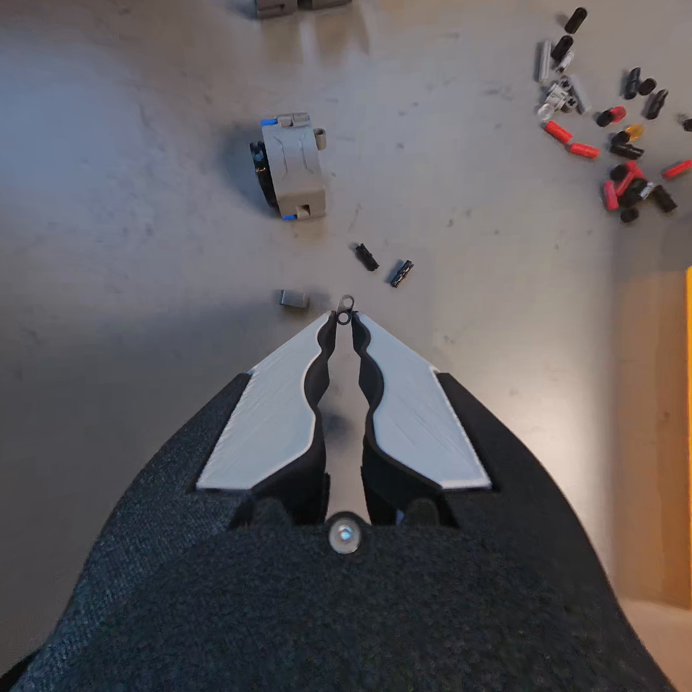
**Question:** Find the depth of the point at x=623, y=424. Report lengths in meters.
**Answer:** approximately 0.163m

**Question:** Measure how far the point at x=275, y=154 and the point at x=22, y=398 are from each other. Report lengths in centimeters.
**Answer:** approximately 18.8cm

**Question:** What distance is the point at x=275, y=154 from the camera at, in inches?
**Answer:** approximately 5.5in

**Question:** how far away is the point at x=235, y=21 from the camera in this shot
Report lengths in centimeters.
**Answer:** approximately 17.5cm

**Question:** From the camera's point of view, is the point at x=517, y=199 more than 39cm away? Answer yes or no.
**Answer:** no

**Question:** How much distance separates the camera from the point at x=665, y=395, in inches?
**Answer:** approximately 6.5in

